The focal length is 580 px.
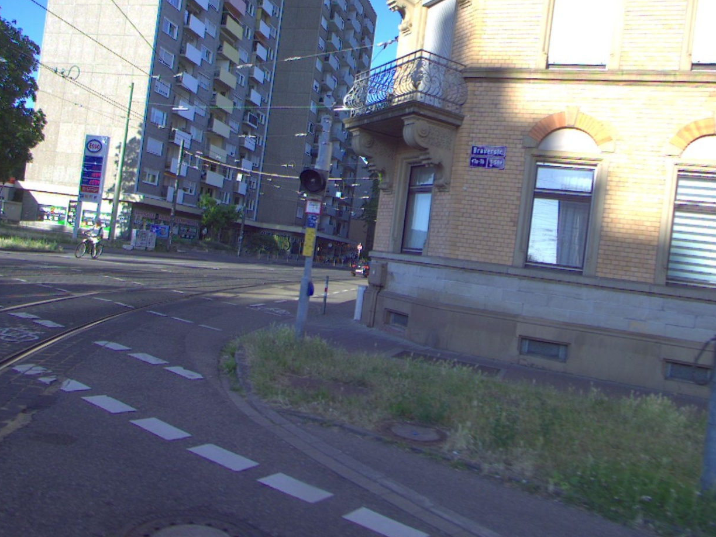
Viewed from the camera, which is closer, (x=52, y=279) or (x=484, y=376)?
(x=484, y=376)

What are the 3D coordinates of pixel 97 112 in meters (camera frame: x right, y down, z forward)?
(-24.42, -14.15, 53.89)

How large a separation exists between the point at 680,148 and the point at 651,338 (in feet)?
10.2

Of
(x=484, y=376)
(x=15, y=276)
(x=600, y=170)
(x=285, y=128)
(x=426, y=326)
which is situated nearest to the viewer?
(x=484, y=376)

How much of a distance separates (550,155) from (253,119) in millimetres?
65110

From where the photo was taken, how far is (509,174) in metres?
10.5

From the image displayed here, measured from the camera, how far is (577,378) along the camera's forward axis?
32.4 feet

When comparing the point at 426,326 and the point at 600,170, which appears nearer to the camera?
the point at 600,170

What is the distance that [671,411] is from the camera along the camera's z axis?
7488 mm

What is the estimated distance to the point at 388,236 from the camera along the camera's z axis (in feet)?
41.8

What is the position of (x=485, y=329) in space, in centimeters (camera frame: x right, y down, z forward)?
(234, 106, 1054)

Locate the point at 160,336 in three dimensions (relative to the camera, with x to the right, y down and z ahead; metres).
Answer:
(-3.04, 1.00, 8.94)

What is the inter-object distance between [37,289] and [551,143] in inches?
435

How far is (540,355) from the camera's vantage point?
1035 cm

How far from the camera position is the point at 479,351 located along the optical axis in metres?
10.6

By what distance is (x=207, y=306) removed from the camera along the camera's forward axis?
13775 millimetres

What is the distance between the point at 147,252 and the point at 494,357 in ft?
116

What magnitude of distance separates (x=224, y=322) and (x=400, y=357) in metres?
4.06

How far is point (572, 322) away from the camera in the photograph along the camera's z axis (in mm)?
10118

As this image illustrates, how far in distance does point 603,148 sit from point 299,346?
621 cm

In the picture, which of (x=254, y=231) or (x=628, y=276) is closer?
(x=628, y=276)

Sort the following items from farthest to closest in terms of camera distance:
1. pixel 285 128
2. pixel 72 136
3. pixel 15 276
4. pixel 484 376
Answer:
pixel 285 128
pixel 72 136
pixel 15 276
pixel 484 376

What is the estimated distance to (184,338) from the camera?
913cm
